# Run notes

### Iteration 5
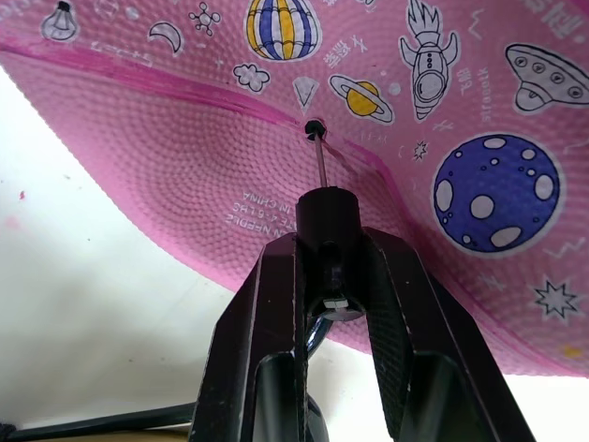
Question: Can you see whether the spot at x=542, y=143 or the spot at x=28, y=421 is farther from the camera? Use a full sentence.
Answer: Between the spot at x=542, y=143 and the spot at x=28, y=421, the one lying at greater depth is the spot at x=28, y=421.

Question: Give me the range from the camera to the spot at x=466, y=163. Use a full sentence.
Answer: The camera sees the spot at x=466, y=163 at a depth of 0.083 m.

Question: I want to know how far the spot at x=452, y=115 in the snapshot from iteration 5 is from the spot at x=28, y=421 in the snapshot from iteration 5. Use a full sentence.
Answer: Going straight from the spot at x=452, y=115 in the snapshot from iteration 5 to the spot at x=28, y=421 in the snapshot from iteration 5 covers 0.252 m.

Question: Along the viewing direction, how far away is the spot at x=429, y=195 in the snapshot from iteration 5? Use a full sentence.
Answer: The distance from the camera to the spot at x=429, y=195 in the snapshot from iteration 5 comes out to 0.092 m.


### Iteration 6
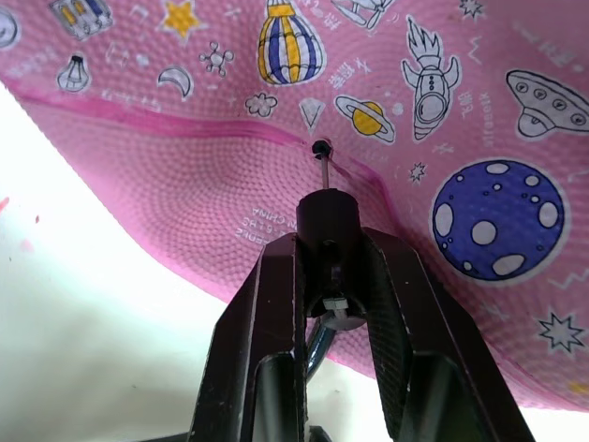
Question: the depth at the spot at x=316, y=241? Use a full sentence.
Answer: The spot at x=316, y=241 sits 0.089 m from the camera.

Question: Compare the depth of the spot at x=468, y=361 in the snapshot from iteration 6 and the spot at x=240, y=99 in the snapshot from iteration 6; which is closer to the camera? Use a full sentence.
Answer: In the comparison between the spot at x=468, y=361 in the snapshot from iteration 6 and the spot at x=240, y=99 in the snapshot from iteration 6, the closer to the camera is the spot at x=468, y=361 in the snapshot from iteration 6.


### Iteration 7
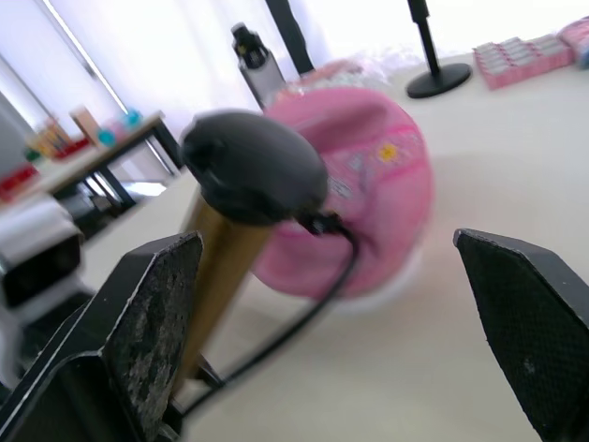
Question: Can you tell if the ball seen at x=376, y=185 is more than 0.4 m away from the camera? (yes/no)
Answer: No.

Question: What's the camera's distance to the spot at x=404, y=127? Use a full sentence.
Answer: Looking through the camera, the spot at x=404, y=127 is about 0.247 m away.

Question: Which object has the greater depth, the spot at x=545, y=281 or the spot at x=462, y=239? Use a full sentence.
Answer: Out of the spot at x=545, y=281 and the spot at x=462, y=239, the one further from the camera is the spot at x=462, y=239.

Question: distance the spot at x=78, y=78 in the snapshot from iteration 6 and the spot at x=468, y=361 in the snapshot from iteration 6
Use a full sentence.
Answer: The straight-line distance between the spot at x=78, y=78 in the snapshot from iteration 6 and the spot at x=468, y=361 in the snapshot from iteration 6 is 0.095 m.

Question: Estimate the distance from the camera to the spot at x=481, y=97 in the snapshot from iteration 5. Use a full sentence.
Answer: The scene depth at the spot at x=481, y=97 in the snapshot from iteration 5 is 0.079 m.

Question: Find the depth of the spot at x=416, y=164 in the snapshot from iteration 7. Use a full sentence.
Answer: Seen from the camera, the spot at x=416, y=164 in the snapshot from iteration 7 lies at a depth of 0.246 m.

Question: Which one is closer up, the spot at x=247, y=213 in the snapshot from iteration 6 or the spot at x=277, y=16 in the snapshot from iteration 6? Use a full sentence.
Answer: Measured from the camera, the closer of the spot at x=247, y=213 in the snapshot from iteration 6 and the spot at x=277, y=16 in the snapshot from iteration 6 is the spot at x=277, y=16 in the snapshot from iteration 6.

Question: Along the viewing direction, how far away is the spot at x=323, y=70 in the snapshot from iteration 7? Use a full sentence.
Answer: From the lens, the spot at x=323, y=70 in the snapshot from iteration 7 is about 0.748 m away.

